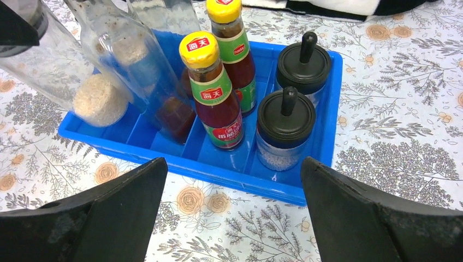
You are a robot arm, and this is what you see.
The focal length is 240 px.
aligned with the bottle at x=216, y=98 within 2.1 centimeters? no
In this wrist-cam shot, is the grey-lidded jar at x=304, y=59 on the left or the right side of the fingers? right
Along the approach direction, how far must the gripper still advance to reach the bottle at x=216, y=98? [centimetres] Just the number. 9.7
